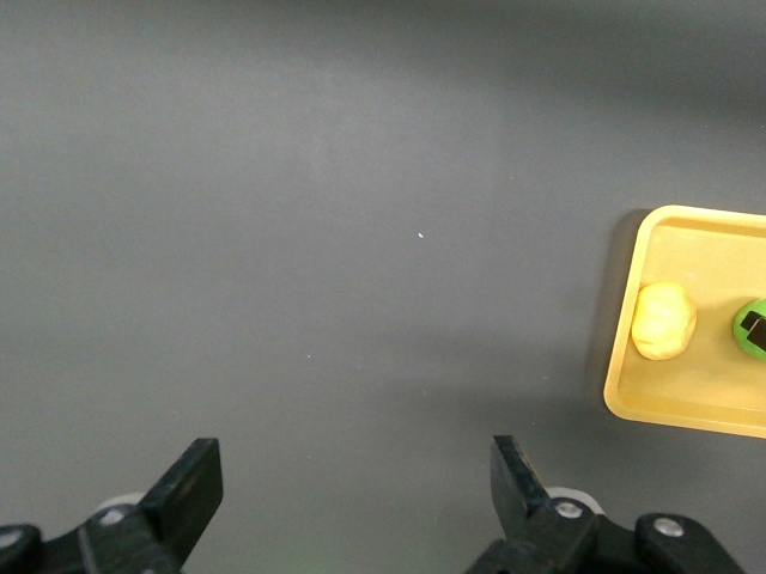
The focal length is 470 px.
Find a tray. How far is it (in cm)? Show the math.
Location: (684, 404)
Endpoints: (682, 427), (708, 209)
Size in pixels = sqrt((708 - 682)^2 + (427 - 209)^2) = 220 px
True size: about 26.4 cm
Depth = focal length * true size / size in pixels = 470 * 26.4 / 220 = 56.4 cm
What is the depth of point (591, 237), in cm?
56.2
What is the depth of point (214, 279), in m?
0.600
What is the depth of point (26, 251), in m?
0.610
